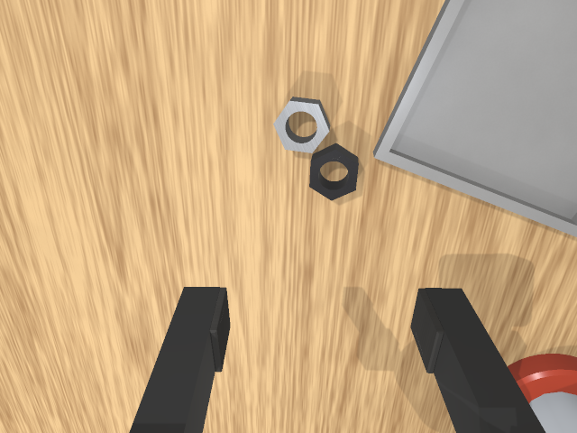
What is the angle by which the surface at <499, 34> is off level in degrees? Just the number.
0
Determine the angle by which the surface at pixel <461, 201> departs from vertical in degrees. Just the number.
90
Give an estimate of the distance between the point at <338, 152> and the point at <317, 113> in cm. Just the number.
2.9
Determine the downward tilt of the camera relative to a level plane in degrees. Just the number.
63
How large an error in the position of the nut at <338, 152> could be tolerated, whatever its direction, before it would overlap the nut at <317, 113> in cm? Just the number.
0.4
